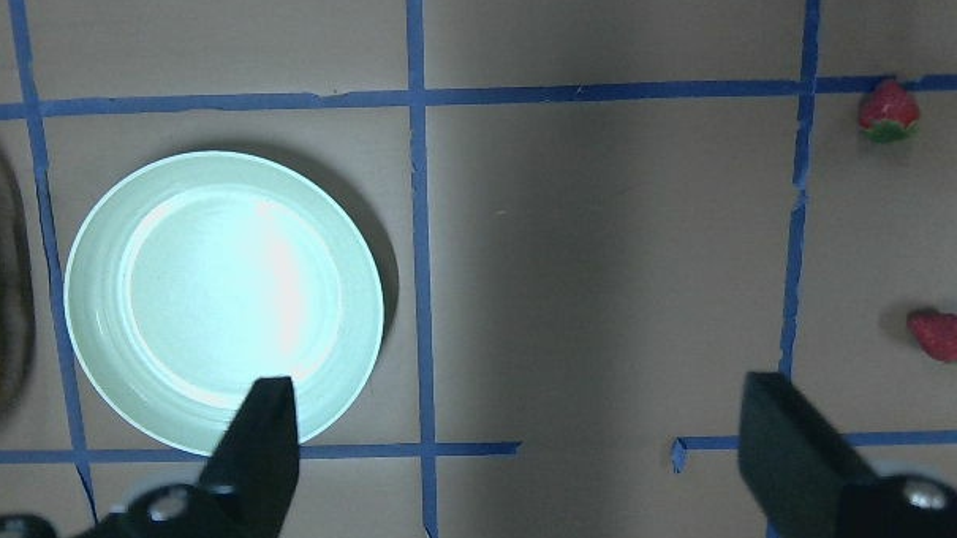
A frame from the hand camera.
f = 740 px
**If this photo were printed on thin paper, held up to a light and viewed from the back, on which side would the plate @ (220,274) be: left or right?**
right

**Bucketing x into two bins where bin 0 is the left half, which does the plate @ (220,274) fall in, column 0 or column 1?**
column 0

